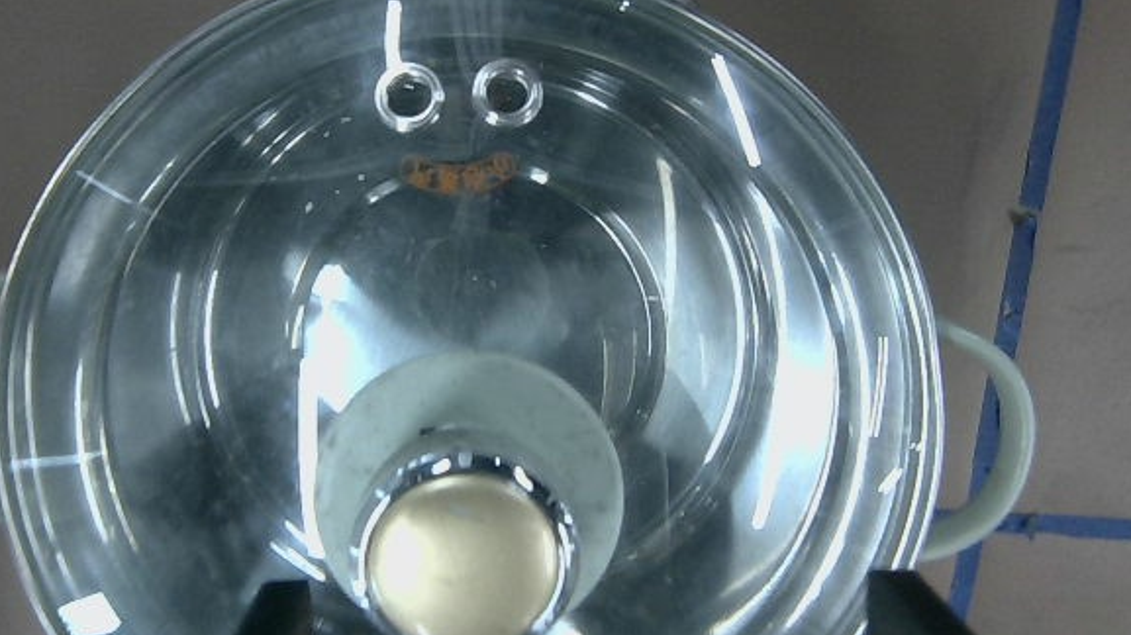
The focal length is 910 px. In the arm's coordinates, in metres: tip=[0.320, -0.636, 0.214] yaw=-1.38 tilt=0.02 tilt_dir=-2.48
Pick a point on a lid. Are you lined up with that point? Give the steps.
Lid: at (269, 334)
Going straight down, the gripper lands at: (575, 544)
Error right in the picture ≈ -0.085 m
Error up in the picture ≈ 0.025 m
Picture right, in the arm's axes = (cos(yaw), sin(yaw)) = (cos(-1.38), sin(-1.38)) = (0.190, -0.982)
Picture up, in the arm's axes = (-sin(yaw), cos(yaw)) = (0.982, 0.190)
Move = error right × picture right + error up × picture up = -0.085 × (0.190, -0.982) + 0.025 × (0.982, 0.190) = (0.008, 0.088) m
New position = tip + move = (0.320, -0.636) + (0.008, 0.088) = (0.328, -0.548) m
Distance to move = √(0.008² + 0.088²) = 0.088 m
Lined up (within 0.02 m)? 0.088 ≥ 0.02, so no
